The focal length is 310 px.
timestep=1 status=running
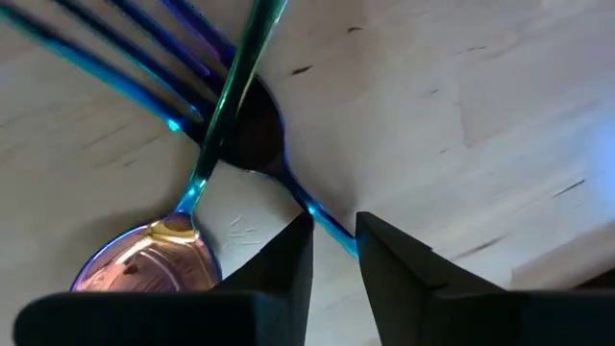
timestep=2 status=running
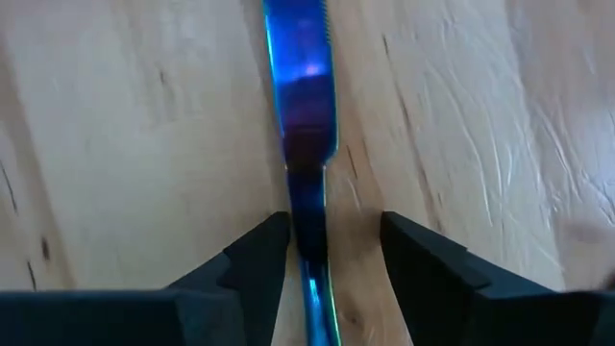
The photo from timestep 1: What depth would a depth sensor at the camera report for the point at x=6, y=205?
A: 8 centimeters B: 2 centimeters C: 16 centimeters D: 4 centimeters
A: 8 centimeters
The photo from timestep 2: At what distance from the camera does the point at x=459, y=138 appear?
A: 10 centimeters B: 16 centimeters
A: 10 centimeters
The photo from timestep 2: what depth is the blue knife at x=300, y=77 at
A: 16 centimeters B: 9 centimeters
B: 9 centimeters
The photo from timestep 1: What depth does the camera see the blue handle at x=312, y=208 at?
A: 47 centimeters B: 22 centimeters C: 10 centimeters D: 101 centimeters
C: 10 centimeters
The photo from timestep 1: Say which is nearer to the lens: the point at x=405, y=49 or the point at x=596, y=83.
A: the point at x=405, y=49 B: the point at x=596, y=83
A: the point at x=405, y=49
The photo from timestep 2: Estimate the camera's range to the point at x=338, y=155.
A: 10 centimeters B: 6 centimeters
A: 10 centimeters
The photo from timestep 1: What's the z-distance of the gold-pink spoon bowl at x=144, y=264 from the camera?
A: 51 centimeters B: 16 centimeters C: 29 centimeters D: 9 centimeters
D: 9 centimeters
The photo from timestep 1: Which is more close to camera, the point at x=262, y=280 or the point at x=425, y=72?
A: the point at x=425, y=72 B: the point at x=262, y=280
B: the point at x=262, y=280
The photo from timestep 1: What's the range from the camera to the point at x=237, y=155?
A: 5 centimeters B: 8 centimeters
B: 8 centimeters
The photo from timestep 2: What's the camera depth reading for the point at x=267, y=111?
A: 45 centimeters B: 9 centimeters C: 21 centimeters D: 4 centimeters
B: 9 centimeters
